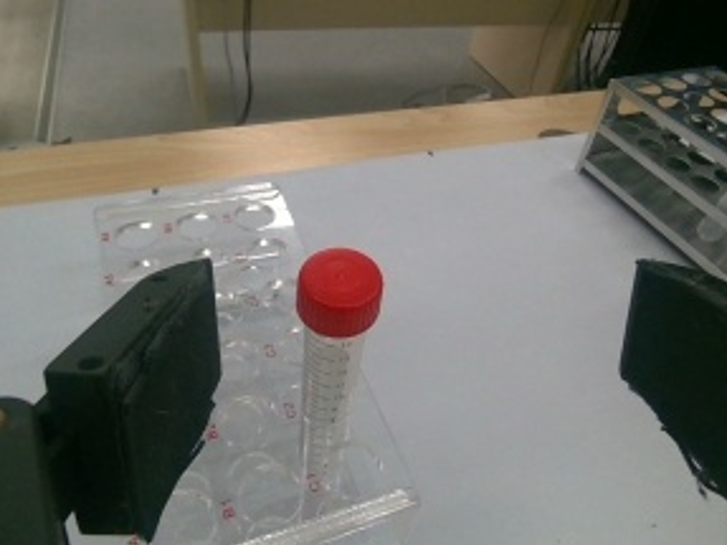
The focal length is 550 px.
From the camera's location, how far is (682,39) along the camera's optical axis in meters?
1.318

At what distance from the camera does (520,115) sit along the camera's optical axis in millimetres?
522

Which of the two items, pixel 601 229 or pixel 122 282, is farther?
pixel 601 229

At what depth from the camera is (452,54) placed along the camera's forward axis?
232.3 cm

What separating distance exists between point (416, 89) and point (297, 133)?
5.563 feet

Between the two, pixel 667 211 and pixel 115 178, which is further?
pixel 115 178

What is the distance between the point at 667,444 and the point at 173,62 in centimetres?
213.6

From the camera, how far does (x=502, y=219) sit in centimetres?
36.8

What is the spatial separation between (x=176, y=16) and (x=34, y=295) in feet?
7.906

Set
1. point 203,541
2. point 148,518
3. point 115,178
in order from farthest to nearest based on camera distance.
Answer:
point 115,178 > point 203,541 > point 148,518

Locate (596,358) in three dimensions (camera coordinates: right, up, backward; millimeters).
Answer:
(123, -46, -289)

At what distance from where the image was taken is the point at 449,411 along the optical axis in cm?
25.6

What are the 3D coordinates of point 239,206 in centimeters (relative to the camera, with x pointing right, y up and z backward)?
(-5.4, 2.9, -24.0)

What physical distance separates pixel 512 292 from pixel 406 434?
0.382 ft

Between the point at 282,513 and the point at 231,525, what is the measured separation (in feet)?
0.044

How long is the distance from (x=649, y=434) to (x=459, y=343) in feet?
0.324

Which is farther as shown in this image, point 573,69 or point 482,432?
point 573,69

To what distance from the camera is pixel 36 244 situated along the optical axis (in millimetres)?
311

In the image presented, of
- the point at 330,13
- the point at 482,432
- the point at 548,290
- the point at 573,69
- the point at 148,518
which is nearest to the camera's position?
the point at 148,518

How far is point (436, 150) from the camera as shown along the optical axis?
0.465 meters

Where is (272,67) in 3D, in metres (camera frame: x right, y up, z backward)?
(-0.340, 0.766, -2.066)

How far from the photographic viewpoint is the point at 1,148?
1535mm

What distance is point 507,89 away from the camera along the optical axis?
2.082 m
